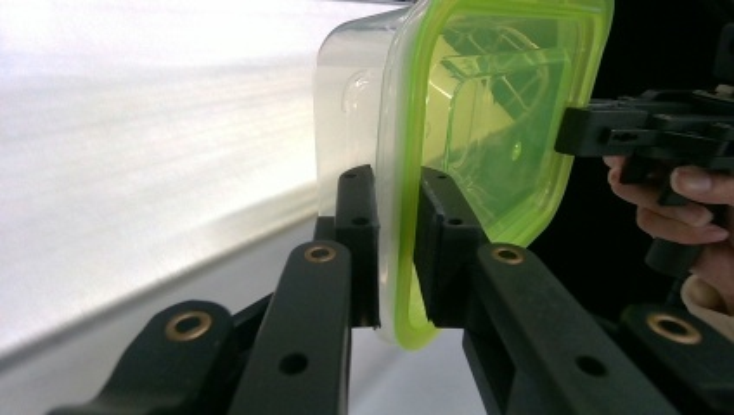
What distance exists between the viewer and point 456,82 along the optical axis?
6.68 inches

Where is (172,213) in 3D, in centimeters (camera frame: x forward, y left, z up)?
(32.7, 16.9, -0.6)

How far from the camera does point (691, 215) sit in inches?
8.45

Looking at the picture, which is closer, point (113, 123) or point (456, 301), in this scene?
point (456, 301)

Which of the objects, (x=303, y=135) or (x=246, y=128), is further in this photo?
(x=303, y=135)

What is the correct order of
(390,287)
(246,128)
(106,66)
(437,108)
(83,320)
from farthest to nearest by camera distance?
(246,128)
(106,66)
(83,320)
(437,108)
(390,287)

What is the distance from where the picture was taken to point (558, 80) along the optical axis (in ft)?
0.638

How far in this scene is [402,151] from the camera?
0.321 ft

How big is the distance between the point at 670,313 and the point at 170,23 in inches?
14.44

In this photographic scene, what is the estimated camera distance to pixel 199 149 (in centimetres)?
36.5

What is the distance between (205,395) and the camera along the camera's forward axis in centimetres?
5.0

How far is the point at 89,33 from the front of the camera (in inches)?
10.54

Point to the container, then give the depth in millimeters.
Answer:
(485, 121), 188 millimeters

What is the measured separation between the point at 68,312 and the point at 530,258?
0.307 m

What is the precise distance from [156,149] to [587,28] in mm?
336

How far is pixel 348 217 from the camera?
8.5 centimetres

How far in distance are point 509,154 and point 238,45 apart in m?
0.289

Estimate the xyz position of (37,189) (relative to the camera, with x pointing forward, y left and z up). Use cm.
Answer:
(27.8, 24.5, 1.3)
